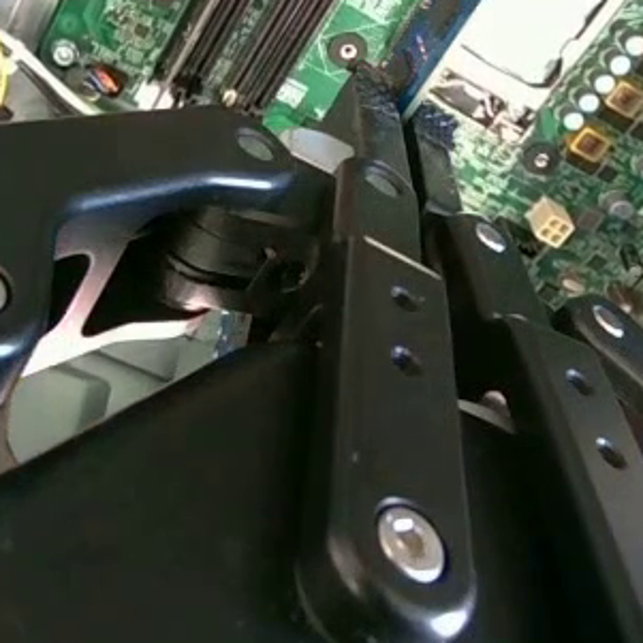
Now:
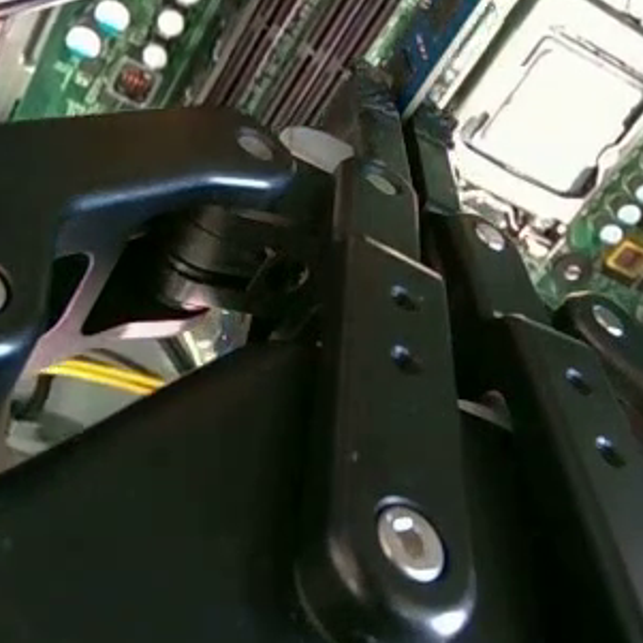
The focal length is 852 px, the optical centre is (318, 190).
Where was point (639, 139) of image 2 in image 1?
[598, 37]
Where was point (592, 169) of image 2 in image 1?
[557, 61]
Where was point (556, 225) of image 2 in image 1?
[527, 113]
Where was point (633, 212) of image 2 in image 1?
[592, 100]
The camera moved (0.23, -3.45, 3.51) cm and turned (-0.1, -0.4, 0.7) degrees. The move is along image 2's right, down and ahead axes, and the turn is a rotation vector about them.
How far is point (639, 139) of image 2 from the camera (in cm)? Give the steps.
Match in image 1: (598, 37)
Lens distortion: small
Corrected for the turn = (598, 37) rotated by (0.1, 0.4, -0.7) degrees = (603, 32)
Parallax in y = 32 - 139 = -107 px
Pixels from centre = 32 - 190 = -158 px
Depth = (focal length * move down - pixels from centre * move ahead) / parallax = (852 * (-3.45) - (-158) * 3.51) / (-107) = (-2939.4 - (-554.58)) / (-107) = -2384.82 / (-107) = 22.3 cm
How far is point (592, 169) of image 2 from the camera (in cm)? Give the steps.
Match in image 1: (557, 61)
Lens distortion: small
Corrected for the turn = (557, 61) rotated by (0.1, 0.4, -0.7) degrees = (562, 56)
Parallax in y = 56 - 169 = -113 px
Pixels from centre = 56 - 190 = -134 px
Depth = (focal length * move down - pixels from centre * move ahead) / parallax = (852 * (-3.45) - (-134) * 3.51) / (-113) = (-2939.4 - (-470.34)) / (-113) = -2469.06 / (-113) = 21.9 cm
